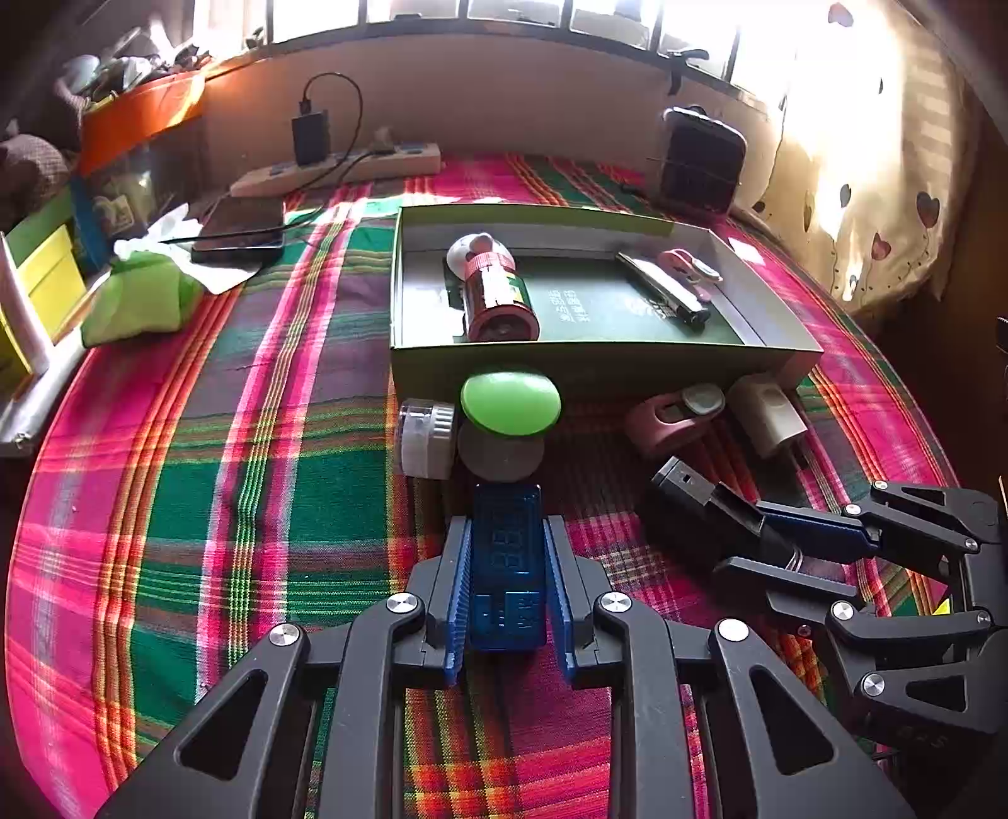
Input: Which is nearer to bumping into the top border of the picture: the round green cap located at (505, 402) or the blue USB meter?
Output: the round green cap
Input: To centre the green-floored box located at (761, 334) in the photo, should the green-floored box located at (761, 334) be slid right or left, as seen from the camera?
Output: left
